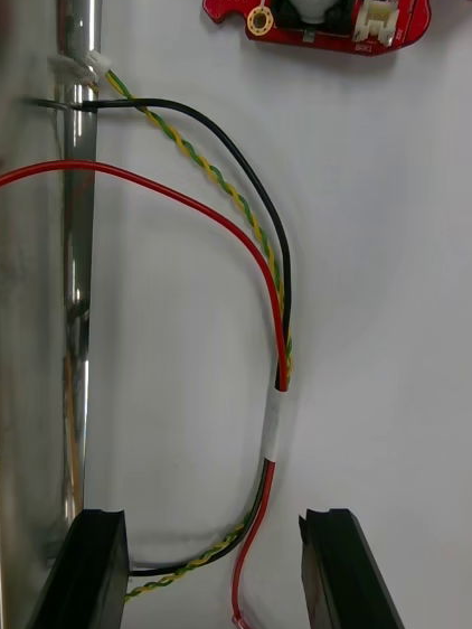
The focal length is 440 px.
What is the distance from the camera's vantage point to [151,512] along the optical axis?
145 millimetres

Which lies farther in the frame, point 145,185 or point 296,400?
point 296,400

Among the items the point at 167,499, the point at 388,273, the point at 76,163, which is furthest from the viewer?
the point at 167,499

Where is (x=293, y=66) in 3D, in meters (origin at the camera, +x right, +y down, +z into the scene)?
(0.014, -0.061, 0.107)

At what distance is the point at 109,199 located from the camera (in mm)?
119

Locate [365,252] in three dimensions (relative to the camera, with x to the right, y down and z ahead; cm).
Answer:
(3.4, -1.7, 11.8)

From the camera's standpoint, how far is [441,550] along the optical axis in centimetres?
14.3

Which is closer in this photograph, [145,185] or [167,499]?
[145,185]

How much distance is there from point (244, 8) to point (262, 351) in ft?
0.284

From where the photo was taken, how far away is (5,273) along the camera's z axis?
10.1cm

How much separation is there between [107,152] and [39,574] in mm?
128

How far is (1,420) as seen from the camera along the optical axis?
0.356ft

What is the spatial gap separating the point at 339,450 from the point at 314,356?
1.24 inches

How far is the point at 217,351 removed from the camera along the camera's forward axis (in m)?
0.129

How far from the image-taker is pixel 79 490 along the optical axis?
14.3 centimetres

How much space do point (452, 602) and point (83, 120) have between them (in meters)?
0.186

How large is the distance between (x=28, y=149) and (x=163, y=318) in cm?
5.5

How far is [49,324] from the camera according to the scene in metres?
0.117

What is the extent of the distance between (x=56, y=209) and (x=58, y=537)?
4.05 inches

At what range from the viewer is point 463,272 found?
0.119 metres

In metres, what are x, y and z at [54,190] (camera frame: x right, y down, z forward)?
(-0.046, -0.031, 0.108)

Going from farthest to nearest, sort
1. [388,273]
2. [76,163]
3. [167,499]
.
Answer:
[167,499] > [388,273] > [76,163]

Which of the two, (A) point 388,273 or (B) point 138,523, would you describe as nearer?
(A) point 388,273
